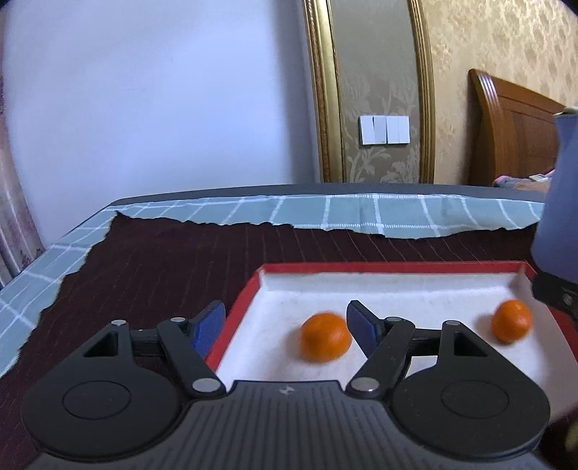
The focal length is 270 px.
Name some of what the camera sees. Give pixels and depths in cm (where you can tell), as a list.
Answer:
- pale green checked cloth (361, 213): 45.5 cm
- white switch plate (384, 129): 74.9 cm
- wooden headboard (513, 127)

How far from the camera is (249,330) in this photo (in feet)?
0.791

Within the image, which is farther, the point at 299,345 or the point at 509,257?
the point at 509,257

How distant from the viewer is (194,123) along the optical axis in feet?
2.579

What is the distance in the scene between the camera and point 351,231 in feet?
1.254

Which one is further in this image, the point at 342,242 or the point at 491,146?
the point at 491,146

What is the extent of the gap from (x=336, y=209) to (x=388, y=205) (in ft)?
0.322

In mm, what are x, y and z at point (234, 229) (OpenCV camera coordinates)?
(-85, -19, 441)

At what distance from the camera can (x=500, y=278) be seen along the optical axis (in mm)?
238

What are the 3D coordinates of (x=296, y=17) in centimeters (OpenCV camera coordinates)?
(3.0, -69.9, 63.5)

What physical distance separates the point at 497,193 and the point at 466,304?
404 mm

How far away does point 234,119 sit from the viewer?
31.20 inches

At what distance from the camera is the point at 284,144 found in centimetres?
84.2

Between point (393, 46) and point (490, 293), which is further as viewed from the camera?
point (393, 46)

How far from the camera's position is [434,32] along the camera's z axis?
63.3cm

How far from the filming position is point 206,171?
2.831 ft

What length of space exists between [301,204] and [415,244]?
231 millimetres

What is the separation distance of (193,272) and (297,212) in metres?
0.217
